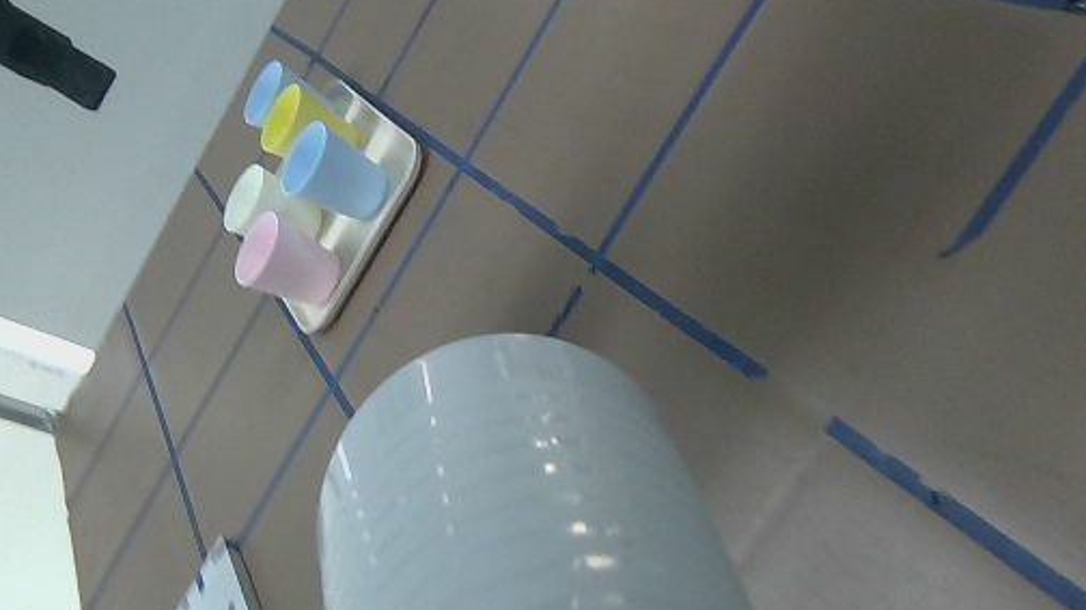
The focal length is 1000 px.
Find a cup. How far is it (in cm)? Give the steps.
Location: (281, 261)
Edge pixels: (244, 239), (327, 296)
Apparent size = √((327 − 244)² + (296 − 239)²) = 101 px
Actual size ≈ 9.9 cm
Distance = focal length × actual size ÷ apparent size = 1000 × 9.9 ÷ 101 = 98.0 cm
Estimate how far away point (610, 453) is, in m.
0.147
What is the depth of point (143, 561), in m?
1.141
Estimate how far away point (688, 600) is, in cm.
12.4
